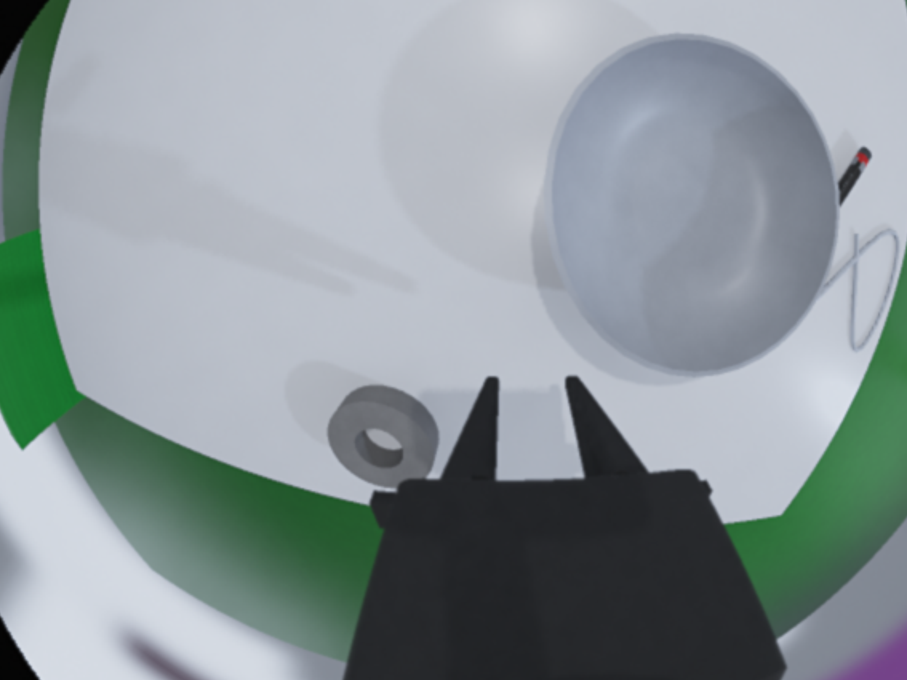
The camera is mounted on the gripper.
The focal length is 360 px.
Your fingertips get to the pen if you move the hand 20.9 cm to the right, 12.6 cm up and 2.8 cm forward.
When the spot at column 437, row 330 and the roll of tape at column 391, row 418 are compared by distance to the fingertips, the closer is the spot at column 437, row 330.
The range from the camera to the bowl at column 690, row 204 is 15.4 cm.
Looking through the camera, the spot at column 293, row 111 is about 13.8 cm away.
